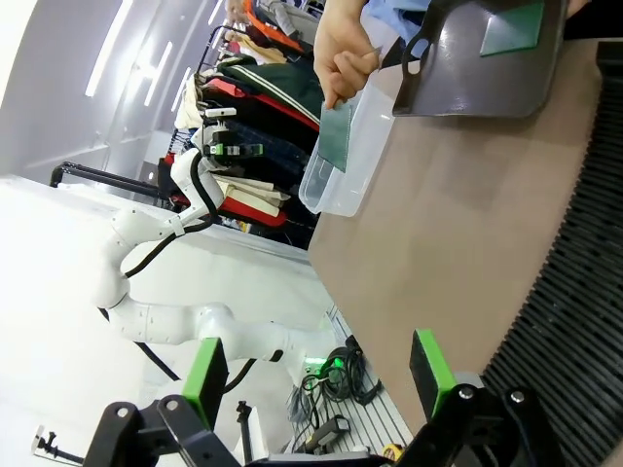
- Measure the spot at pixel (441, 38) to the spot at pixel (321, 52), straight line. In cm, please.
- 35.8 cm
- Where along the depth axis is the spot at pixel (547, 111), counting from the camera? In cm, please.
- 36.1 cm
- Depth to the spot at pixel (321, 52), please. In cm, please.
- 40.5 cm
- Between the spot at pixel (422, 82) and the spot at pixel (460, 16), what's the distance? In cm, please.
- 16.5 cm
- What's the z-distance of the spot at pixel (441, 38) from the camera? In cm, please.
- 59.7 cm
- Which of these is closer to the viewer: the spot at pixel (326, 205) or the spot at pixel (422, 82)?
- The spot at pixel (422, 82)
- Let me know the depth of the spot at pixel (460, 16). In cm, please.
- 54.2 cm
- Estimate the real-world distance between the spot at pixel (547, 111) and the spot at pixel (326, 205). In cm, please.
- 50.1 cm
